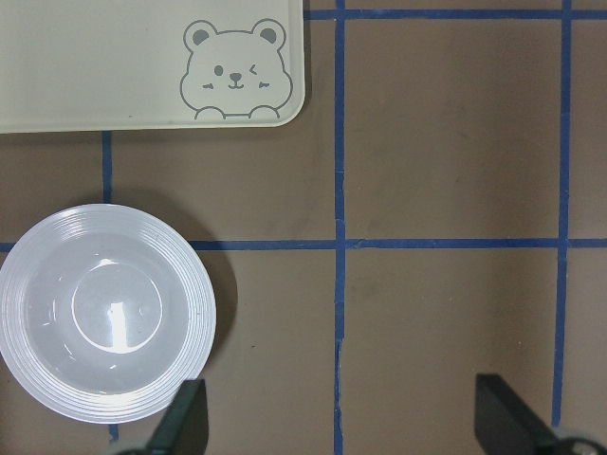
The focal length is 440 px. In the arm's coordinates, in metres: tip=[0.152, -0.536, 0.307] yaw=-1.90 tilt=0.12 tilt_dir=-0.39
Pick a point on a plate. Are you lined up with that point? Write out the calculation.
Plate: at (108, 300)
Spot straight below the gripper: (316, 284)
Offset right in the picture ≈ -0.221 m
Offset up in the picture ≈ -0.012 m
Picture right, in the arm's axes = (cos(yaw), sin(yaw)) = (cos(-1.90), sin(-1.90)) = (-0.323, -0.946)
Picture up, in the arm's axes = (-sin(yaw), cos(yaw)) = (0.946, -0.323)
Move = offset right * picture right + offset up * picture up = -0.221 * (-0.323, -0.946) + (-0.012) * (0.946, -0.323) = (0.060, 0.213) m
New position = tip + move = (0.152, -0.536) + (0.060, 0.213) = (0.212, -0.323) m
Distance to move = sqrt(0.060^2 + 0.213^2) = 0.221 m
Lined up (within 0.02 m)? 0.221 >= 0.02, so no
